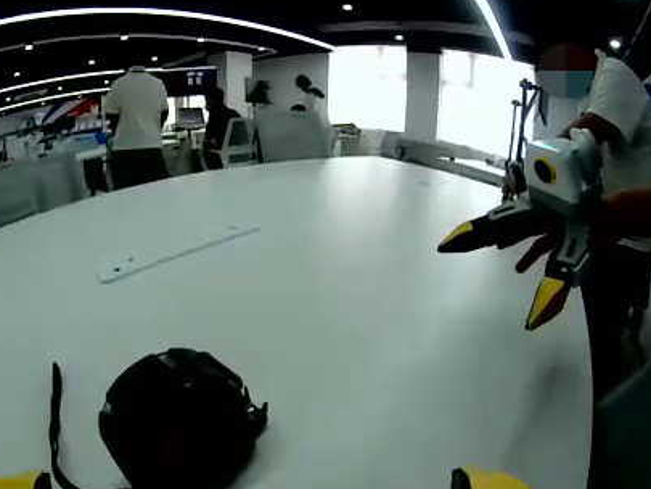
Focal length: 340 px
The range from the camera to the point at x=12, y=473 is 12 cm.
The direct distance between the point at x=547, y=404 and the point at x=484, y=354 works out to 9 cm.
The distance between the lens and the point at x=399, y=115 is 555 cm.
The distance of the point at x=254, y=472 from the point at x=12, y=473 is about 19 cm.
The point at x=69, y=449 and the point at x=399, y=115 sit about 610 cm from each other.
The estimated depth of the point at x=484, y=354 from the camera is 33 cm.
The camera is separated from the point at x=69, y=449 by 16 cm.
